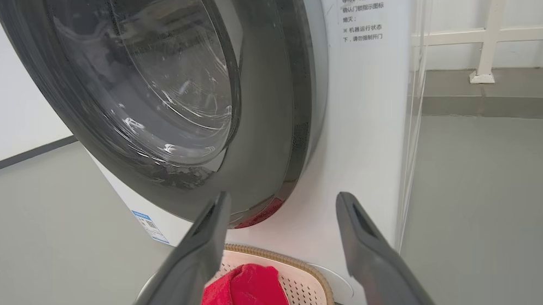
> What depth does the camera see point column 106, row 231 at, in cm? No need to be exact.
Measured from the camera, point column 106, row 231 is 90 centimetres away.
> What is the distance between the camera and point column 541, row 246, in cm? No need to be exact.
The estimated depth of point column 541, row 246 from the camera is 52 centimetres.
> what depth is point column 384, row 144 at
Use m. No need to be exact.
The z-distance from the camera to point column 384, row 144 is 0.27 metres.
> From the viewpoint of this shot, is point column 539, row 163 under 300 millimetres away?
No
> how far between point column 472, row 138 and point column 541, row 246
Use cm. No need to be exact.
In the real scene, point column 472, row 138 and point column 541, row 246 are separated by 46 centimetres, point to point.
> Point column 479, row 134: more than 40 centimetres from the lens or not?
Yes
